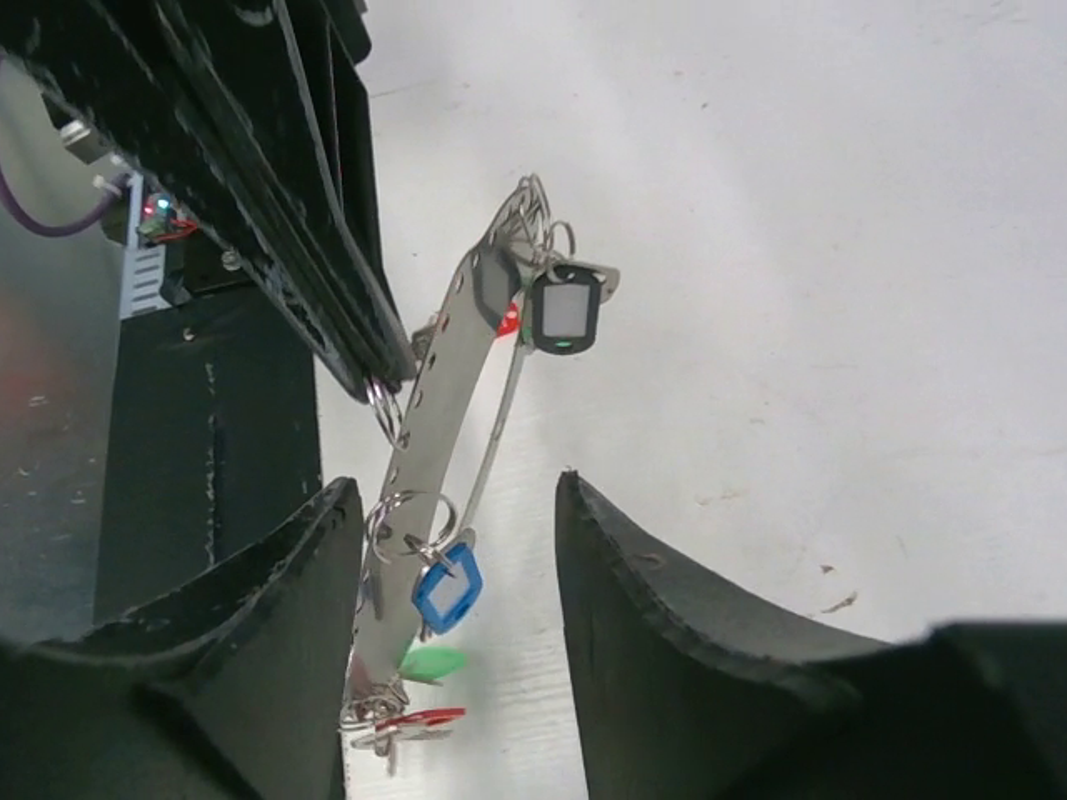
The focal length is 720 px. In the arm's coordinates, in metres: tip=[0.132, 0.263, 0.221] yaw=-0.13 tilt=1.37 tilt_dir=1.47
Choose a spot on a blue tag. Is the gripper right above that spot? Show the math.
Blue tag: at (440, 615)
Going straight down, the gripper lands at: (533, 654)
Gap right in the picture: about -0.016 m
Gap up in the picture: about -0.012 m, ignoring height (the point only appears above the landing spot because of the viewpoint)
Picture right, in the arm's axes = (cos(yaw), sin(yaw)) = (cos(-0.13), sin(-0.13)) = (0.992, -0.130)
Picture up, in the arm's axes = (-sin(yaw), cos(yaw)) = (0.130, 0.992)
Move = gap right * picture right + gap up * picture up = -0.016 * (0.992, -0.130) + (-0.012) * (0.130, 0.992) = (-0.017, -0.010) m
New position = tip + move = (0.132, 0.263) + (-0.017, -0.010) = (0.115, 0.253) m
Length of the move = sqrt((-0.017)^2 + (-0.010)^2) = 0.01972 m
Lined up (within 0.02 m)? 0.01972 < 0.02, so yes
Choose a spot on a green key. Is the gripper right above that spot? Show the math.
Green key: at (430, 662)
Going straight down, the gripper lands at: (533, 654)
Gap right in the picture: about -0.047 m
Gap up in the picture: about -0.002 m
Picture right, in the arm's axes = (cos(yaw), sin(yaw)) = (cos(-0.13), sin(-0.13)) = (0.992, -0.130)
Picture up, in the arm's axes = (-sin(yaw), cos(yaw)) = (0.130, 0.992)
Move = gap right * picture right + gap up * picture up = -0.047 * (0.992, -0.130) + (-0.002) * (0.130, 0.992) = (-0.047, 0.004) m
New position = tip + move = (0.132, 0.263) + (-0.047, 0.004) = (0.085, 0.267) m
Length of the move = sqrt((-0.047)^2 + 0.004^2) = 0.047 m
Lined up (within 0.02 m)? 0.047 >= 0.02, so no
